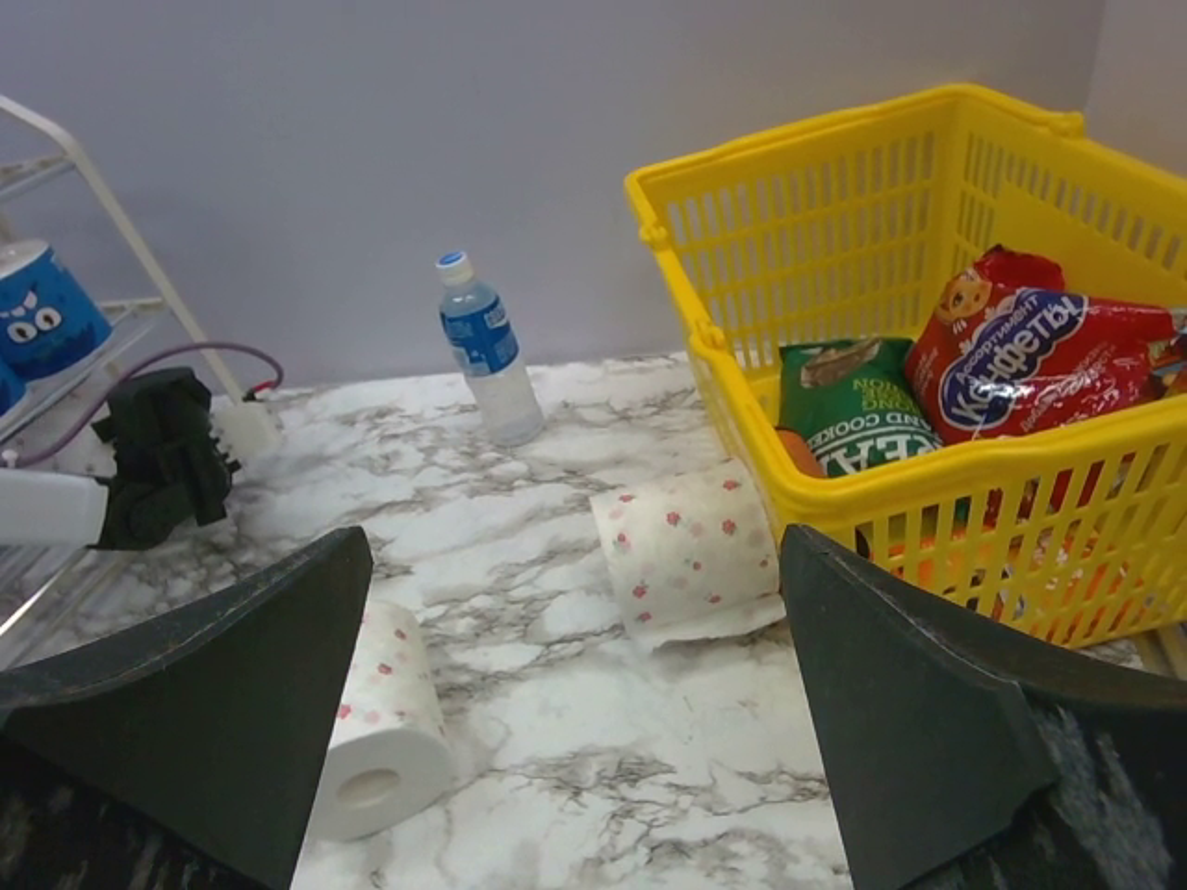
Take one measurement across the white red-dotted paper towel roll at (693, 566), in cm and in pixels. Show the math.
Actual span ≈ 11.7 cm
Opposite edges: (670, 476), (711, 636)
Span in the image = √((711 − 670)² + (636 − 476)²) = 165 px
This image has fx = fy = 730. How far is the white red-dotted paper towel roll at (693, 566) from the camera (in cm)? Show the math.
Depth = focal length × actual span / span in the image = 730 × 11.7 / 165 = 51.8 cm
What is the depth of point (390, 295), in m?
0.88
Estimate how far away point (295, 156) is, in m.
0.78
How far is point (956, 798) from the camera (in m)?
0.08
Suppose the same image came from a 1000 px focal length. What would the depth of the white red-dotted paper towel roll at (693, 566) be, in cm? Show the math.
Depth = focal length × actual span / span in the image = 1000 × 11.7 / 165 = 70.9 cm
